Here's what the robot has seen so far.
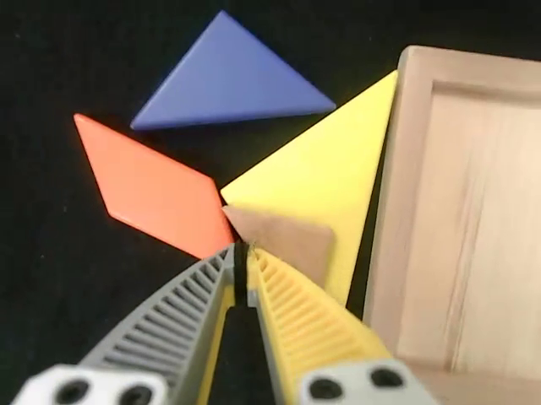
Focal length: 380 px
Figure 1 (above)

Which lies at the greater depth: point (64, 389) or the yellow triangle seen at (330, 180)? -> the yellow triangle seen at (330, 180)
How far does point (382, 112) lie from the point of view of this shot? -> 13.4 centimetres
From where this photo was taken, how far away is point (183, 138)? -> 13.5 centimetres
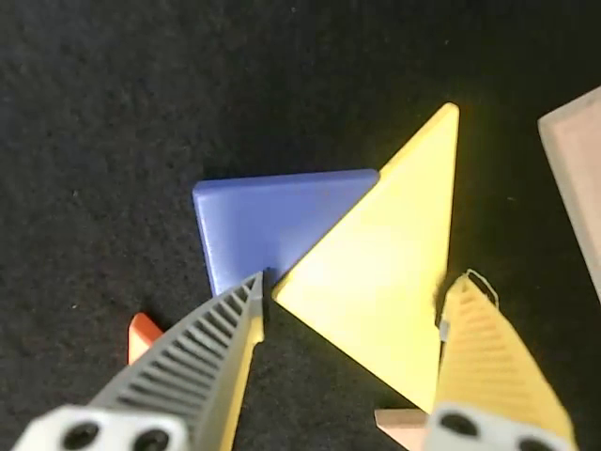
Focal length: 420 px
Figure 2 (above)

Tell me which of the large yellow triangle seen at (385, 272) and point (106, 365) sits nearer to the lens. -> the large yellow triangle seen at (385, 272)
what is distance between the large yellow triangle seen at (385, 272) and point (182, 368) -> 6.0 centimetres
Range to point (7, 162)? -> 12.1 centimetres
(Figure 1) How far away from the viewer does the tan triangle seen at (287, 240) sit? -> 13.4 centimetres
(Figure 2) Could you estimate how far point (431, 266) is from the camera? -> 12.0 centimetres
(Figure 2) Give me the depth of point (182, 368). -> 8.8 centimetres
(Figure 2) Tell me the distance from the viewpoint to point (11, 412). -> 15.5 centimetres
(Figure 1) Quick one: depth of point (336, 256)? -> 13.6 centimetres
